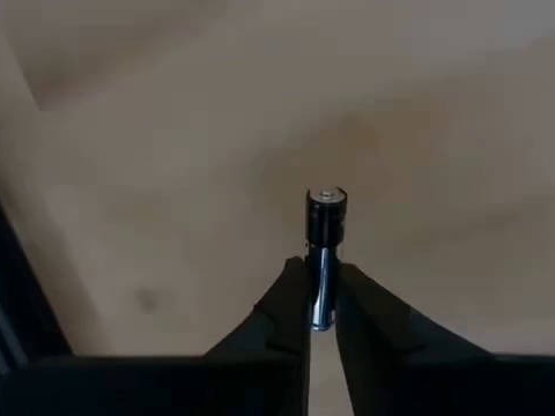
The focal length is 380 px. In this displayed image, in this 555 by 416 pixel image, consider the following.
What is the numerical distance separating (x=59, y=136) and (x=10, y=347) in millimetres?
99

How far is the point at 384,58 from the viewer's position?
0.367 ft

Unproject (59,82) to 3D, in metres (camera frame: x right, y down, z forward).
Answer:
(-0.084, -0.048, 0.145)

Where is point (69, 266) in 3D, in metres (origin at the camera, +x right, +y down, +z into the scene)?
(-0.093, 0.026, 0.168)

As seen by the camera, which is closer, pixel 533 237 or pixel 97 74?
pixel 533 237

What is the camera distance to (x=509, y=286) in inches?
4.66

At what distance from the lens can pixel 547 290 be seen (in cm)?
11.5

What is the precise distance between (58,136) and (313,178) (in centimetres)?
10.5

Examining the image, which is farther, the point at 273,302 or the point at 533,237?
the point at 533,237

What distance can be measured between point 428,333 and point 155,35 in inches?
4.91

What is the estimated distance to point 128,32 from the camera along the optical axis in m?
0.13

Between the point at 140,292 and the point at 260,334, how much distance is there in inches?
4.45

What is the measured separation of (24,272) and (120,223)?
0.06 meters

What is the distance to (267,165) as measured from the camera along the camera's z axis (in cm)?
13.0

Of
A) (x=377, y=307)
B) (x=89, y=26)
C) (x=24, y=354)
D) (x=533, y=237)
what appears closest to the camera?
(x=377, y=307)

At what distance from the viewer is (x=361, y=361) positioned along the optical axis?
0.07m

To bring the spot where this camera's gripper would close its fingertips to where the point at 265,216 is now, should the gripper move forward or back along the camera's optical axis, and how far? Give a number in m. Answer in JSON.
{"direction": "forward", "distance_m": 0.026}

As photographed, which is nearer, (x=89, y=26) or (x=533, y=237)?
(x=533, y=237)

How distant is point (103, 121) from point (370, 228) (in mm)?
107

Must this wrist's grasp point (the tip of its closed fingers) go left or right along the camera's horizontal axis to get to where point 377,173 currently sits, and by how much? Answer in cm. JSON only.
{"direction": "right", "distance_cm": 2.0}

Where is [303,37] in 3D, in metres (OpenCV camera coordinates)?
(0.008, -0.053, 0.117)

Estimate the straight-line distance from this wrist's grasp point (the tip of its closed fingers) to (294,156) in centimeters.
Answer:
4.2

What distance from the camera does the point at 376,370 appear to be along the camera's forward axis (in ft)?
0.22

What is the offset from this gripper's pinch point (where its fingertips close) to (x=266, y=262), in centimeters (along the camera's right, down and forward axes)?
(-1.6, 0.0, 3.1)

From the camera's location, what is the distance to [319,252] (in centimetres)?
8.8

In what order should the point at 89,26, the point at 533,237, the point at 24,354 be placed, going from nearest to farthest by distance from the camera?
1. the point at 533,237
2. the point at 89,26
3. the point at 24,354

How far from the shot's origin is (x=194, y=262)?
149 millimetres
